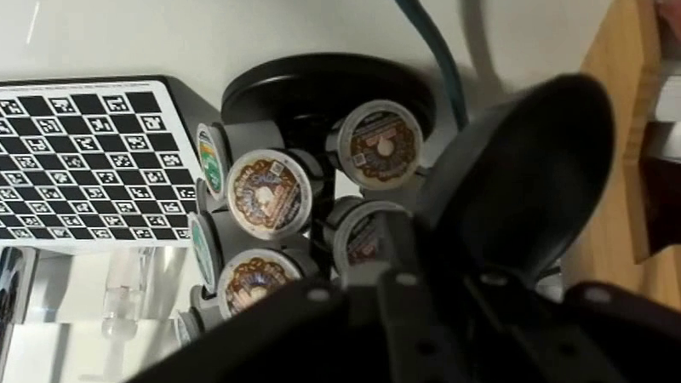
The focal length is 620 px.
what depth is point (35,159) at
0.467 m
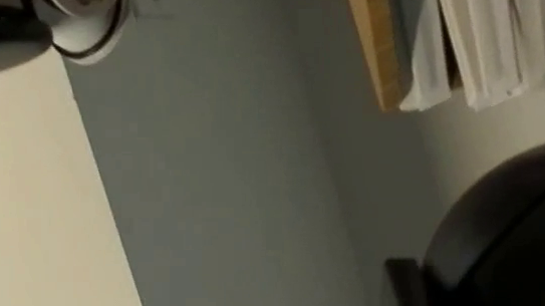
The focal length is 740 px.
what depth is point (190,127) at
0.776 m
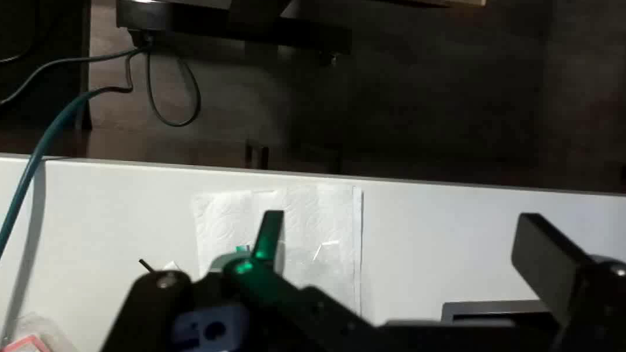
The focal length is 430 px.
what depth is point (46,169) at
0.416 m
